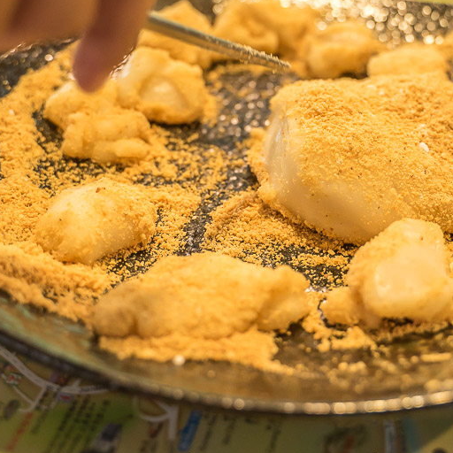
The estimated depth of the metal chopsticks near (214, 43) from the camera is 31.8 cm.
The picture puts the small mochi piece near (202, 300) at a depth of 26.6 cm.
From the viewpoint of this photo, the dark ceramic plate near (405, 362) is 26.0 cm away.
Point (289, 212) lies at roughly 33.0 cm from the camera.
